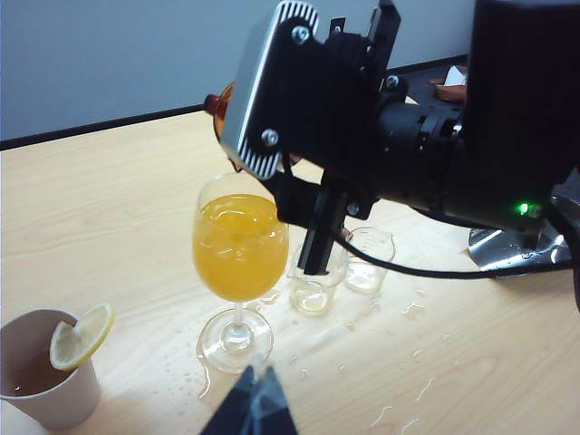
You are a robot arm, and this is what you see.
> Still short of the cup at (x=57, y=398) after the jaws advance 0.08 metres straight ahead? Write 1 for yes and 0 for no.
1
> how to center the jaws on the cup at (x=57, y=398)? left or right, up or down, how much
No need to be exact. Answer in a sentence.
To face the cup at (x=57, y=398) head-on, the hand should translate 0.17 metres left and 0.19 metres down.
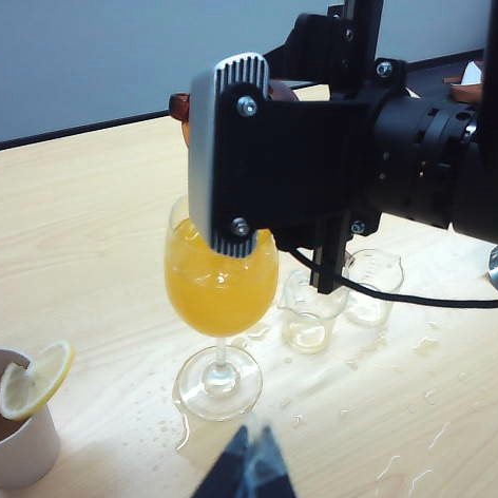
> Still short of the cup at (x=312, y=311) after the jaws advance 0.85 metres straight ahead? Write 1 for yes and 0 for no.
0
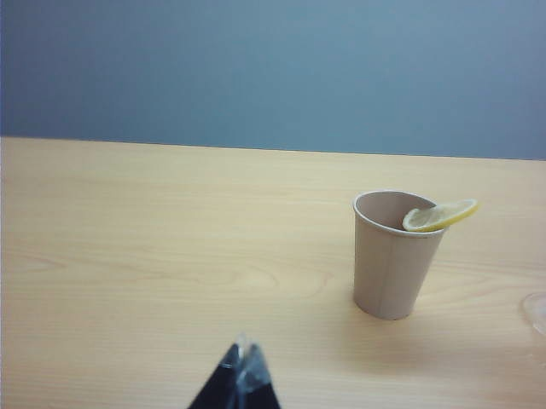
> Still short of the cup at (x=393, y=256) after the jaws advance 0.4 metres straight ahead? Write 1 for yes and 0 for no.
0
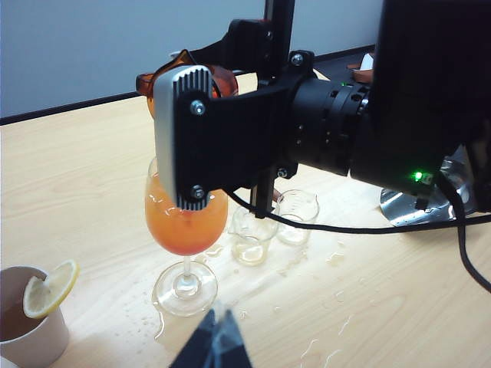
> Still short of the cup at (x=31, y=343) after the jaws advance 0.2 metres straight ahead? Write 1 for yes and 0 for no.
0
